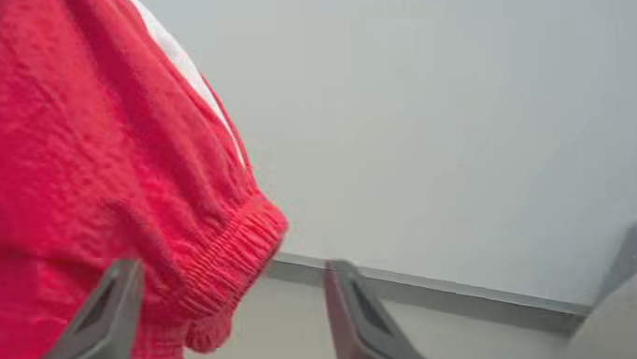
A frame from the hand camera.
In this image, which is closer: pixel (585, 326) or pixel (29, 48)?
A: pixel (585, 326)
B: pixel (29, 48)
B
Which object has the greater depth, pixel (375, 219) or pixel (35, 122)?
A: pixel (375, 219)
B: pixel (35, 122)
A
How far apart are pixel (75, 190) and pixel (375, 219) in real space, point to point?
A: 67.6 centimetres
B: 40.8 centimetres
A
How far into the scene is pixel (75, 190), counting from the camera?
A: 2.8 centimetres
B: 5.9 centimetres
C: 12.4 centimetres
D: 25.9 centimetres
C
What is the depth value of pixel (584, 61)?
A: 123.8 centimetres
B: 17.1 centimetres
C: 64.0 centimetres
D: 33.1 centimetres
C
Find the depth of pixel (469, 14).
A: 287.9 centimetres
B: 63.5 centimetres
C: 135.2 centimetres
B
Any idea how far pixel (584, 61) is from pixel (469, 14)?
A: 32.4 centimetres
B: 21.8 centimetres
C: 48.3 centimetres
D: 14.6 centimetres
D
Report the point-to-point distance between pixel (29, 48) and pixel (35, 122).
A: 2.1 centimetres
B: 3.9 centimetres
A
